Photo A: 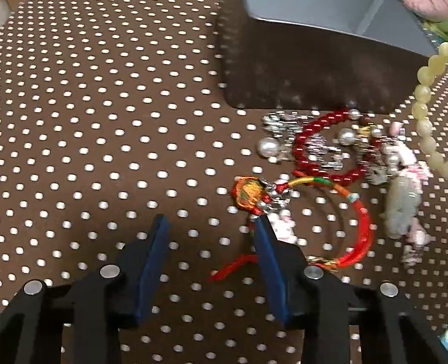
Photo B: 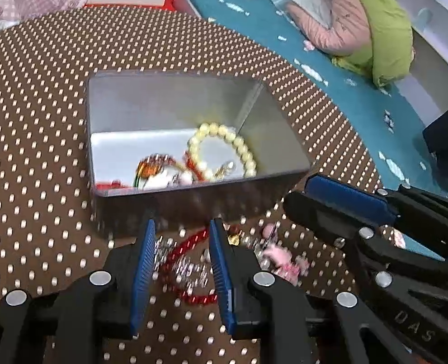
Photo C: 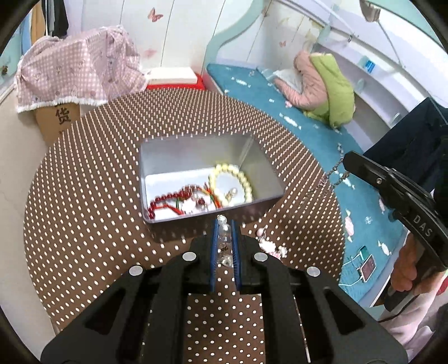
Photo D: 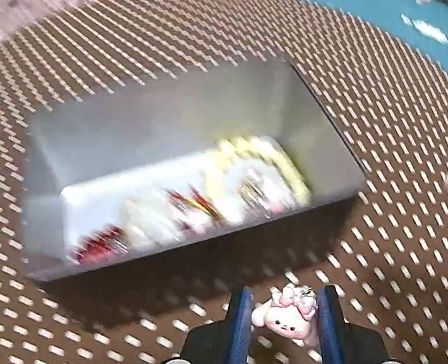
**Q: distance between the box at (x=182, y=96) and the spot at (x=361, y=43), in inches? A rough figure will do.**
8 inches.

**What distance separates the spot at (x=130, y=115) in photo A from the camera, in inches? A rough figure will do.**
6 inches.

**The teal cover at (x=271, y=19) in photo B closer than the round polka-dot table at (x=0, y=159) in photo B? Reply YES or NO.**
NO.

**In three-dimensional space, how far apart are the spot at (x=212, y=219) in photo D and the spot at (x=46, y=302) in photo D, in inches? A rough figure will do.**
4 inches.

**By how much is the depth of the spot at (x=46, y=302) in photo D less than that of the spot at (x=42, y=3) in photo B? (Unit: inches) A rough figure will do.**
24 inches.

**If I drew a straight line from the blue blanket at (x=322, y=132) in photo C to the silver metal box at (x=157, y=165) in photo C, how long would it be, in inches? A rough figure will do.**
49 inches.

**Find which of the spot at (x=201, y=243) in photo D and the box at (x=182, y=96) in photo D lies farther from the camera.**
The box at (x=182, y=96) in photo D.

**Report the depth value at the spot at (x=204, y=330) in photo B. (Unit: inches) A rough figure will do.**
7 inches.

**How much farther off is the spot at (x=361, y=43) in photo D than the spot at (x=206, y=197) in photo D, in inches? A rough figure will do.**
4 inches.

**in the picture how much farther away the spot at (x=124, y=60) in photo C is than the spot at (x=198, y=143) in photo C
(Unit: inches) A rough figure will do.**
23 inches.

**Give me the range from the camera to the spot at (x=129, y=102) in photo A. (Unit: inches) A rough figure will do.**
6 inches.

